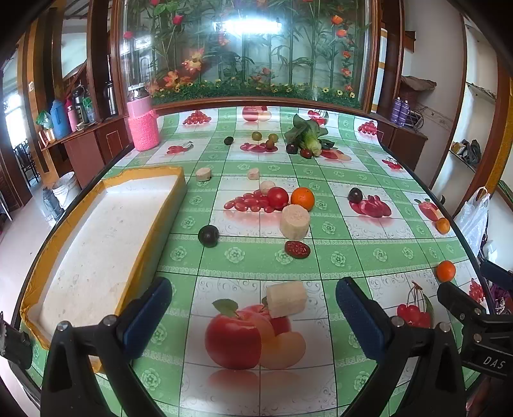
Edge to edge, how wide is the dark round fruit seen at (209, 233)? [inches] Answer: 1.0 in
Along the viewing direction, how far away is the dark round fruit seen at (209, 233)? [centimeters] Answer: 22.2 cm
